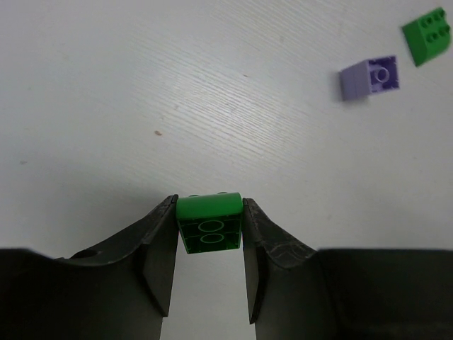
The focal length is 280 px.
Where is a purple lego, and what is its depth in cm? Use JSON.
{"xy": [373, 76], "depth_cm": 25.3}
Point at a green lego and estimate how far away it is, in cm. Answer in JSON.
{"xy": [427, 35], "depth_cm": 28.1}
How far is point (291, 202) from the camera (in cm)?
29.0
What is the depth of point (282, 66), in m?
0.276
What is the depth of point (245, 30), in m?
0.267
